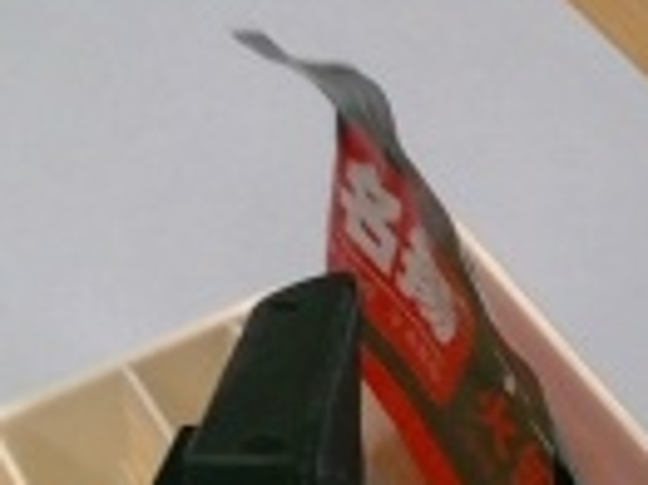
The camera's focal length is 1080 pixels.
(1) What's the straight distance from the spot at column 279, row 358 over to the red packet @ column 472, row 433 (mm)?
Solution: 85 mm
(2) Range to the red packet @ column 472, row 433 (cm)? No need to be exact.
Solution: 17 cm
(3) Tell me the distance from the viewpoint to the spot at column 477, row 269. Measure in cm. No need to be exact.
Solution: 22 cm
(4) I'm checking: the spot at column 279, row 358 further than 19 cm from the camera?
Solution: no
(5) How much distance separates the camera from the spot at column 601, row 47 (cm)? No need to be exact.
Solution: 40 cm
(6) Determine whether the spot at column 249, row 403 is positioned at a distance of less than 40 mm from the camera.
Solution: no
